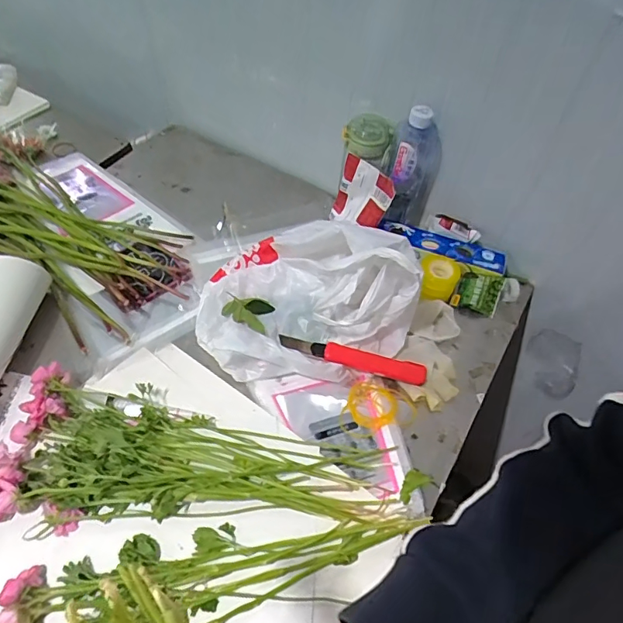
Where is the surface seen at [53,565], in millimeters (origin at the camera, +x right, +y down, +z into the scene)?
(-278, 274, 520)

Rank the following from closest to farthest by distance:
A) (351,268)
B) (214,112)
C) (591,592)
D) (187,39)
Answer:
(591,592) → (351,268) → (187,39) → (214,112)

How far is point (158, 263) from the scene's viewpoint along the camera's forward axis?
78.2 cm

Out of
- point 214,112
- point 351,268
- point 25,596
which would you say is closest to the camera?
point 25,596

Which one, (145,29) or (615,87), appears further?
(145,29)

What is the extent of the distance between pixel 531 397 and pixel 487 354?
1.201 feet

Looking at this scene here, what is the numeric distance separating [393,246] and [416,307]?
12.7cm

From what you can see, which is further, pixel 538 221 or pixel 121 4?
pixel 121 4

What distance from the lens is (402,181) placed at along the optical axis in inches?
30.31

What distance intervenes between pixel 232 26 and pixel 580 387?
0.929 m

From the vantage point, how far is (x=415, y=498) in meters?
0.585

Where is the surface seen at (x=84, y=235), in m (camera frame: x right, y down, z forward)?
(-0.379, -0.126, 0.804)

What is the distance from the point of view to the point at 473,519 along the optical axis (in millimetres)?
344

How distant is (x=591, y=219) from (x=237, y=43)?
72.2 centimetres

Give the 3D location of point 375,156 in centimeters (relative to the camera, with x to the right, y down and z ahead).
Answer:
(10.3, -25.0, 77.9)

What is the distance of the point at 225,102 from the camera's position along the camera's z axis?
1.135 meters

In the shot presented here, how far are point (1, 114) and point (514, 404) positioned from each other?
1306mm

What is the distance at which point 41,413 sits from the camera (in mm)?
588

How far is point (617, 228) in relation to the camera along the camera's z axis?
2.248 ft

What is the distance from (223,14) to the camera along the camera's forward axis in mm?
900

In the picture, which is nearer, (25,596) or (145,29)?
(25,596)

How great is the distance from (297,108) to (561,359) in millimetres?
728

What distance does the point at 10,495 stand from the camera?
1.728 ft
